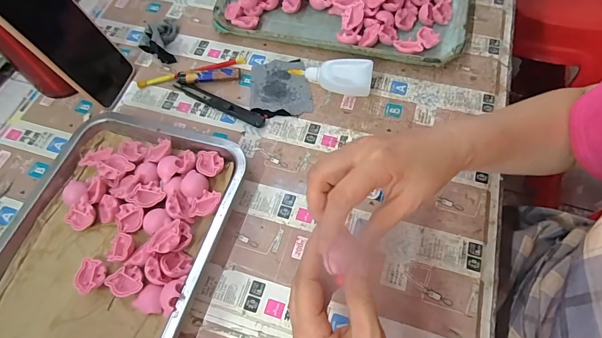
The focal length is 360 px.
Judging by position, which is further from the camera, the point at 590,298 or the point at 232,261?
the point at 232,261

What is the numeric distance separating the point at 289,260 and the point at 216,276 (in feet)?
0.241

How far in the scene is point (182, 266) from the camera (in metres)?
0.342

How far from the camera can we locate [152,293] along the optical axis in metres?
0.331

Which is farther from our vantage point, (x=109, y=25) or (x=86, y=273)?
(x=109, y=25)

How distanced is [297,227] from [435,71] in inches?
10.51

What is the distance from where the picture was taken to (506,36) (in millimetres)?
482

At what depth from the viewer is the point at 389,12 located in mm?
468

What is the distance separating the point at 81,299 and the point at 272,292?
183 millimetres

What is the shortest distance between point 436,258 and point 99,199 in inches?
13.85

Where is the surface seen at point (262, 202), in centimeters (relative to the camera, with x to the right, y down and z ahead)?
(-4.1, 3.6, 38.7)

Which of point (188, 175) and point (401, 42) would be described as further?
point (401, 42)

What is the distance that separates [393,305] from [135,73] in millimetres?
429

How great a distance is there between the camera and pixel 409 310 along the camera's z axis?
327 millimetres

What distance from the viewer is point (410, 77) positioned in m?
0.455

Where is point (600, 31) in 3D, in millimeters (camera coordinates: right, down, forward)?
(633, -291, 755)

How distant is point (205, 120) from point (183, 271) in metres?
0.191

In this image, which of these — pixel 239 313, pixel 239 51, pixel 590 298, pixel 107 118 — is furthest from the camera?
pixel 239 51

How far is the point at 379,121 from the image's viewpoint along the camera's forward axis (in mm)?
427

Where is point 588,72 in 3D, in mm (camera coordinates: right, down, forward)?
(665, -224, 827)

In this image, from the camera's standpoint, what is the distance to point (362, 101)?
44.2 centimetres

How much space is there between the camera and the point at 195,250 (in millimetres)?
357

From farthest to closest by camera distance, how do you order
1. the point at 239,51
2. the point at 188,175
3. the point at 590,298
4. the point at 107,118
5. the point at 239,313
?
1. the point at 239,51
2. the point at 107,118
3. the point at 188,175
4. the point at 239,313
5. the point at 590,298
